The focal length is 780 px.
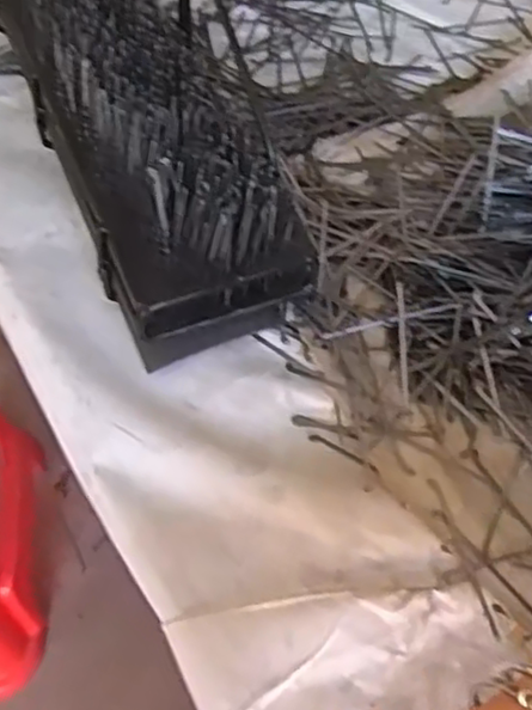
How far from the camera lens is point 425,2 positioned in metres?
0.93

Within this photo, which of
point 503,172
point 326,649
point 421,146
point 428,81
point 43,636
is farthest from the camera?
point 43,636

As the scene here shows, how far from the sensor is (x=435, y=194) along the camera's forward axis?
0.70 metres

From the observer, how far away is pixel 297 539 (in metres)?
0.53

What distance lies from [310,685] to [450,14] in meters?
0.77

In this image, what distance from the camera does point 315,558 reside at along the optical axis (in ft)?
1.73

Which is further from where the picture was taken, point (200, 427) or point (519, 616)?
point (200, 427)

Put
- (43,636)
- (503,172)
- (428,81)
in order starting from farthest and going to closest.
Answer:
(43,636) > (428,81) > (503,172)

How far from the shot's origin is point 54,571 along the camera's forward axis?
1.11 m

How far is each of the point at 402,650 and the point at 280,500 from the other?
0.397 feet

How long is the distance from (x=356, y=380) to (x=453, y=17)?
55.2cm

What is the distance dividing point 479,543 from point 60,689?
763 millimetres

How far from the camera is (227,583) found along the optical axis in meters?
0.52

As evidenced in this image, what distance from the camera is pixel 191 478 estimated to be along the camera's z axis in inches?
22.04

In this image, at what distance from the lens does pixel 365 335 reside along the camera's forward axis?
61.8 centimetres

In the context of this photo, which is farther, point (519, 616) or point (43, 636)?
point (43, 636)

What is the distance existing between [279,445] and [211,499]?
64 mm

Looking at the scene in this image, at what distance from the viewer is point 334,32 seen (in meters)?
0.89

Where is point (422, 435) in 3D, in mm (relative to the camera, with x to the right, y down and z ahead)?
(114, 58, 572)

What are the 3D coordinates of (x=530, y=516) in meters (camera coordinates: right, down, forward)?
(0.184, 0.112, 0.552)

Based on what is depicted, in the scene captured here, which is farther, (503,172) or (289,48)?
(289,48)

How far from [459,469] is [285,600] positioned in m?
0.15

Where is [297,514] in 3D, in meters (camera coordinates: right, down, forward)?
(0.021, 0.108, 0.538)
